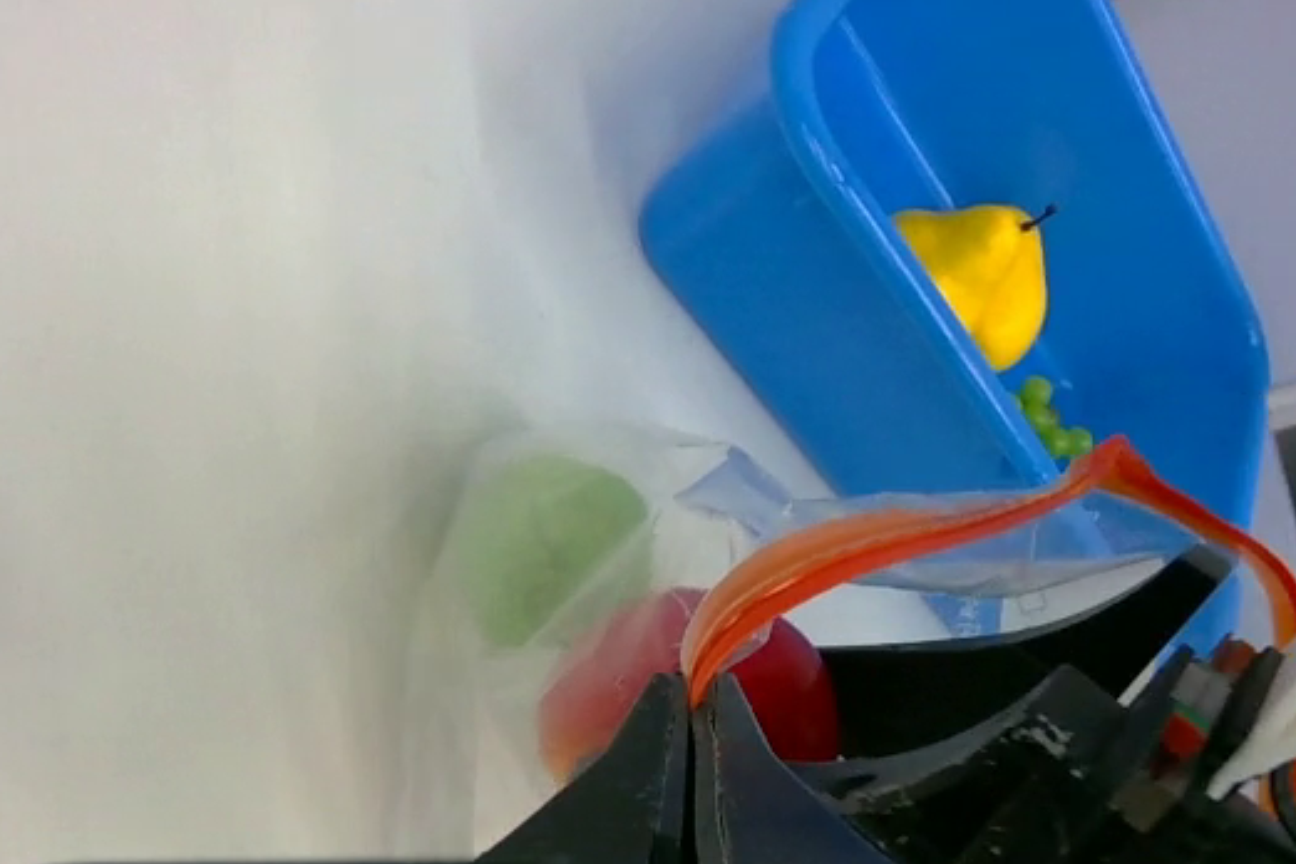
required jaw opening for the green round fruit near (549, 517):
2.2 in
the green round fruit near (549, 517) depth (from camera):
14.7 in
